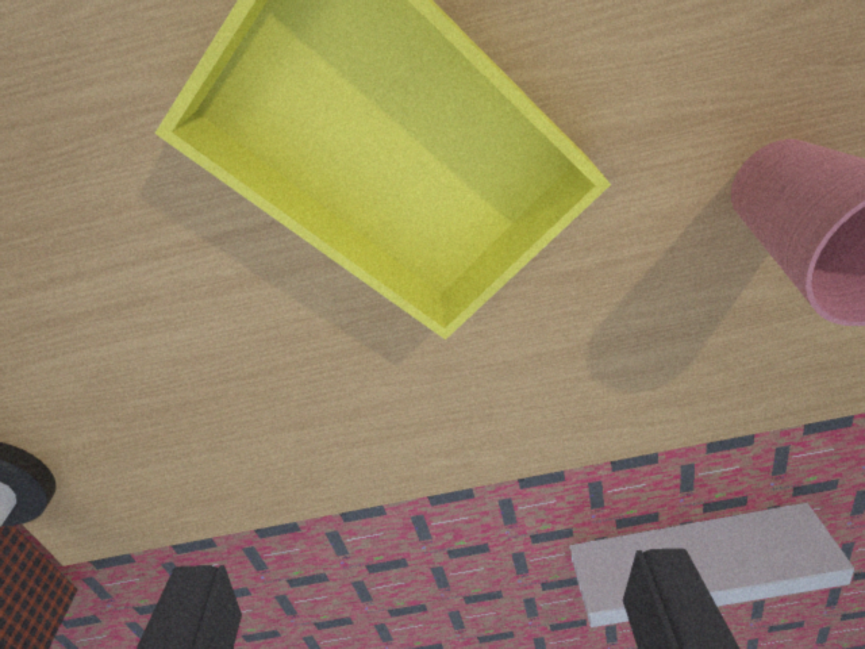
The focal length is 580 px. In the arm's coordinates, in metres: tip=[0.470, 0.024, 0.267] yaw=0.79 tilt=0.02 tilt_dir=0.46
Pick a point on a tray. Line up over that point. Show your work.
Tray: pixel (384, 146)
Going straight down, the gripper lands at: (409, 135)
Offset right in the picture ≈ -0.016 m
Offset up in the picture ≈ -0.008 m
Picture right, in the arm's axes = (cos(yaw), sin(yaw)) = (cos(0.79), sin(0.79)) = (0.704, 0.710)
Picture up, in the arm's axes = (-sin(yaw), cos(yaw)) = (-0.710, 0.704)
Move = offset right · picture right + offset up · picture up = -0.016 · (0.704, 0.710) + (-0.008) · (-0.710, 0.704) = (-0.006, -0.017) m
New position = tip + move = (0.470, 0.024) + (-0.006, -0.017) = (0.464, 0.007) m
Length of the move = √((-0.006)² + (-0.017)²) = 0.018 m
Lined up already (within 0.02 m)? 0.018 < 0.02, so yes
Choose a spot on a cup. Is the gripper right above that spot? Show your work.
Cup: pixel (803, 215)
Going straight down, the gripper lands at: (409, 135)
Offset right in the picture ≈ 0.211 m
Offset up in the picture ≈ -0.026 m
Picture right, in the arm's axes = (cos(yaw), sin(yaw)) = (cos(0.79), sin(0.79)) = (0.704, 0.710)
Picture up, in the arm's axes = (-sin(yaw), cos(yaw)) = (-0.710, 0.704)
Move = offset right · picture right + offset up · picture up = 0.211 · (0.704, 0.710) + (-0.026) · (-0.710, 0.704) = (0.167, 0.132) m
New position = tip + move = (0.470, 0.024) + (0.167, 0.132) = (0.637, 0.156) m
Length of the move = √(0.167² + 0.132²) = 0.213 m
Lined up (within 0.02 m)? 0.213 ≥ 0.02, so no
